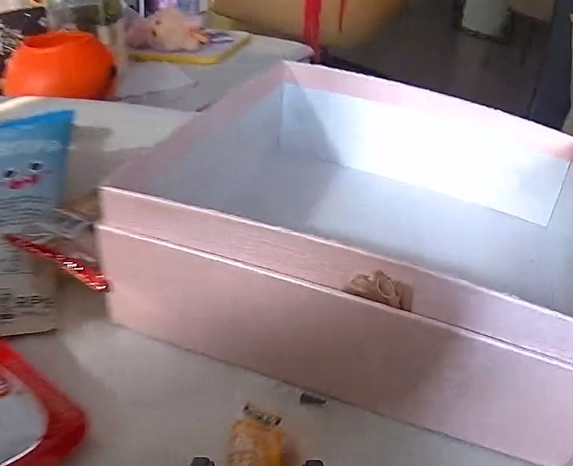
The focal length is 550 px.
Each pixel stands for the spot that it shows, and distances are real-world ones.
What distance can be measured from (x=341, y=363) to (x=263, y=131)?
0.187 m

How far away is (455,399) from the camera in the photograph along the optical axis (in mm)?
188

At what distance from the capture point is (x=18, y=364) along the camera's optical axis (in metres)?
0.192

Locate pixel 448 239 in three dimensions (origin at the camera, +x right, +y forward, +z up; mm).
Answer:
(94, 312, -2)

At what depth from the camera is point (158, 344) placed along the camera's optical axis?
8.87 inches

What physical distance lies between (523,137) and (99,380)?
28.0 cm

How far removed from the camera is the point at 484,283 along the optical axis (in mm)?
281

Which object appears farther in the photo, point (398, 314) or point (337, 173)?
point (337, 173)

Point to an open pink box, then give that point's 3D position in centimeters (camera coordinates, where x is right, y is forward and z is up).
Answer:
(366, 317), at (2.7, 18.6, -2.9)

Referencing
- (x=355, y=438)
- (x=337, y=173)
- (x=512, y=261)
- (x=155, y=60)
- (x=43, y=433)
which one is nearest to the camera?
(x=43, y=433)

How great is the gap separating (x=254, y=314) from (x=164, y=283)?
3.8 centimetres

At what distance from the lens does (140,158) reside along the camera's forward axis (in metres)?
0.220

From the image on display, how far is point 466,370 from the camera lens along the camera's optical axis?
0.180 metres

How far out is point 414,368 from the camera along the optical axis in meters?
0.189

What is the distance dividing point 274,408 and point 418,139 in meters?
0.214

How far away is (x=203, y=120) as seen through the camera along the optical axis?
268 millimetres

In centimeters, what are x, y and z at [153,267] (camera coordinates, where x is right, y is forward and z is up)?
(-5.2, 21.0, -1.3)

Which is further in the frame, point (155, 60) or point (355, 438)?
point (155, 60)
